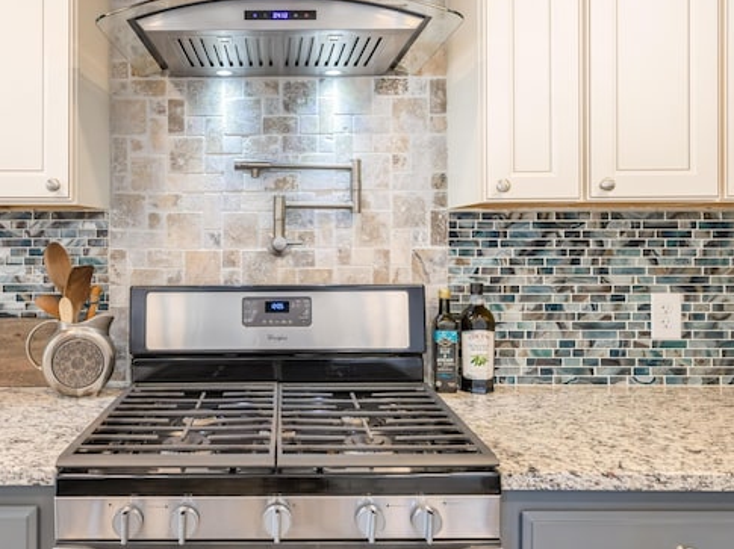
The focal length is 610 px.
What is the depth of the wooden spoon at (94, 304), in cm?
176.5
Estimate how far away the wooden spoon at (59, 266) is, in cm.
172.9
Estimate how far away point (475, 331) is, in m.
1.73
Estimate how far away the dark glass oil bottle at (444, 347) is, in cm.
173.1
